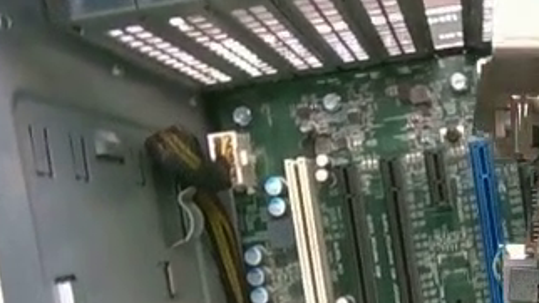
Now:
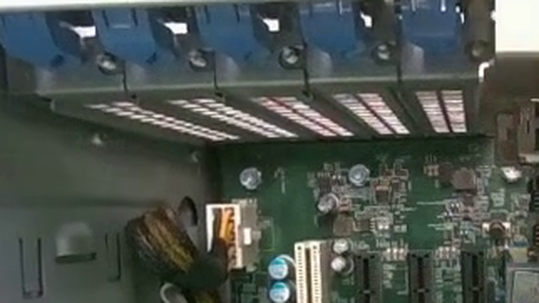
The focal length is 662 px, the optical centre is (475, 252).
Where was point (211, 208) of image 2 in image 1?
[212, 137]
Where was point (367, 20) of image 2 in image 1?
out of view
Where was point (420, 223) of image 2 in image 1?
[388, 136]
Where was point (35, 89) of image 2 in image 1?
[70, 16]
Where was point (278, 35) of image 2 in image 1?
out of view
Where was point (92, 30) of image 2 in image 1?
out of view
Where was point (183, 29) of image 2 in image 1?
out of view
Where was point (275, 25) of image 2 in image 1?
out of view
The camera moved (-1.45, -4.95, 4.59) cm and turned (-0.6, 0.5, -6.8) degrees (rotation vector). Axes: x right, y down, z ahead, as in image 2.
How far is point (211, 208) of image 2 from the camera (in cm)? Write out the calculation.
In image 1: (212, 137)
Lens distortion: small
Corrected for the turn = (212, 137) rotated by (0.6, -0.5, 6.8) degrees = (221, 99)
Parallax in y = 99 - 208 = -109 px
Pixels from centre = 99 - 252 = -153 px
Depth = (focal length * move down - pixels from centre * move ahead) / parallax = (662 * (-4.95) - (-153) * 4.59) / (-109) = (-3276.9 - (-702.27)) / (-109) = -2574.63 / (-109) = 23.6 cm
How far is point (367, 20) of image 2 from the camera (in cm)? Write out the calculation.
In image 1: out of view, so can't triangulate
Depth ≈ 14.0 cm
